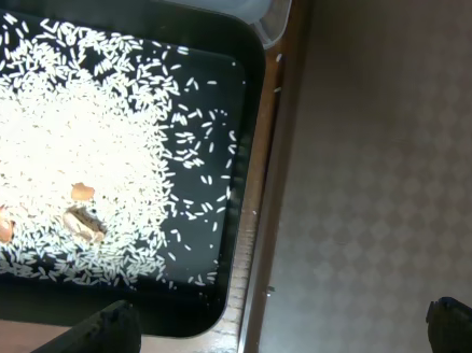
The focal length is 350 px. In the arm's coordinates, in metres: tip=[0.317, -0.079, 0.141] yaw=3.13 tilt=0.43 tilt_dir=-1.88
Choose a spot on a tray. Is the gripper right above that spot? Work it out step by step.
Tray: at (179, 306)
Spot straight below the gripper: (251, 233)
Gap right in the picture ≈ -0.048 m
Gap up in the picture ≈ -0.049 m
Picture right, in the arm's axes = (cos(yaw), sin(yaw)) = (cos(3.13), sin(3.13)) = (-1.000, 0.012)
Picture up, in the arm's axes = (-sin(yaw), cos(yaw)) = (-0.012, -1.000)
Move = gap right × picture right + gap up × picture up = -0.048 × (-1.000, 0.012) + (-0.049) × (-0.012, -1.000) = (0.049, 0.048) m
New position = tip + move = (0.317, -0.079) + (0.049, 0.048) = (0.366, -0.031) m
Distance to move = √(0.049² + 0.048²) = 0.069 m
Lined up (within 0.02 m)? 0.069 ≥ 0.02, so no
